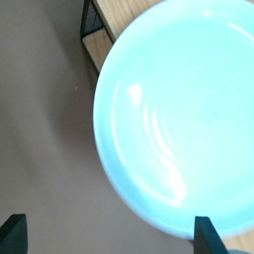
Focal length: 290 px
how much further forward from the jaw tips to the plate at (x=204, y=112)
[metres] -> 0.064 m
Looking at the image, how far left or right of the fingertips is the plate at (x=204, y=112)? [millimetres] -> 67 mm to the right
